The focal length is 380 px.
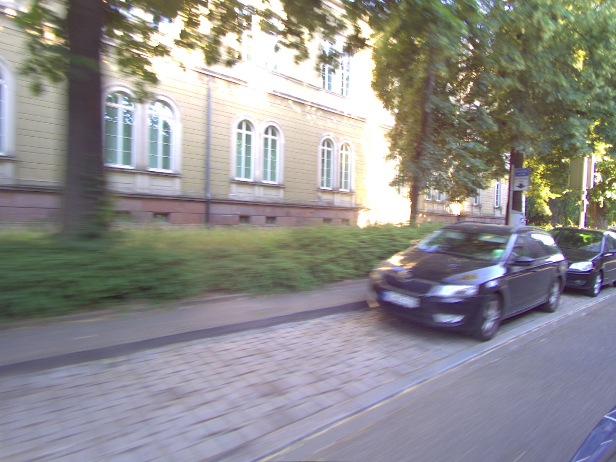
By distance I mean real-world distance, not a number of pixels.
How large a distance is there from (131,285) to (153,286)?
17.1 inches

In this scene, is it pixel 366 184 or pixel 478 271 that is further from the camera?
pixel 366 184

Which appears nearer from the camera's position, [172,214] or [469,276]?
[469,276]

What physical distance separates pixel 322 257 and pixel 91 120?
167 inches

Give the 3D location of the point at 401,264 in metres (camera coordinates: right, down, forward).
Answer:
(1.31, 0.45, 5.33)

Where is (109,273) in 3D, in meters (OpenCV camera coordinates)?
(-2.43, 0.51, 4.71)

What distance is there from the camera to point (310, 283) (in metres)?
6.75

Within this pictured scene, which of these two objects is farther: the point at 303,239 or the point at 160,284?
the point at 303,239

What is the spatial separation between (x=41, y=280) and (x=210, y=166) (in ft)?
50.6

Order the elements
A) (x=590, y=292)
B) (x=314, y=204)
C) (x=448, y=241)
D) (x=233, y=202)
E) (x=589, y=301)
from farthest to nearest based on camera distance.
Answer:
(x=314, y=204), (x=233, y=202), (x=590, y=292), (x=589, y=301), (x=448, y=241)

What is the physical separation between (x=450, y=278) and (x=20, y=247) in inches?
213

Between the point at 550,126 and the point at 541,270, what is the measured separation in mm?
7740

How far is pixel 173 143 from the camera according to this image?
18161mm

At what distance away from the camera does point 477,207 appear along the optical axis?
37.9 metres

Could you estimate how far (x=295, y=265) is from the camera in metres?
6.63

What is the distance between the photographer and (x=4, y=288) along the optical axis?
4.13m

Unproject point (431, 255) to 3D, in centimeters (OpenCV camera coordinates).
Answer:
(180, 34, 555)

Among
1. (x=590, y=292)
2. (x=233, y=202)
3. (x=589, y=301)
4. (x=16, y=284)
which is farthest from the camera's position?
(x=233, y=202)

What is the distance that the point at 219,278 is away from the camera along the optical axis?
19.5 ft

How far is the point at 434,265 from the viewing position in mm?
5100

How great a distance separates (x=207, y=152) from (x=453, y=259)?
52.3 ft

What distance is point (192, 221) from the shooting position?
18666 millimetres

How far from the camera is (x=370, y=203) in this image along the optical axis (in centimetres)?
2772
